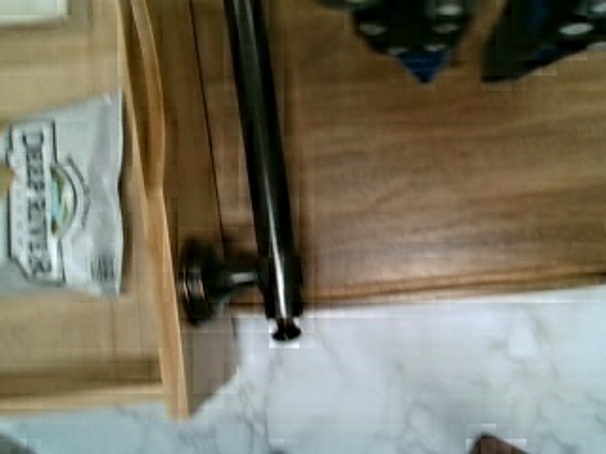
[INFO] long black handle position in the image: 262,161
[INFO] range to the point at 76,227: 36.9 cm
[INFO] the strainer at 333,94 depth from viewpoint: Not in the image
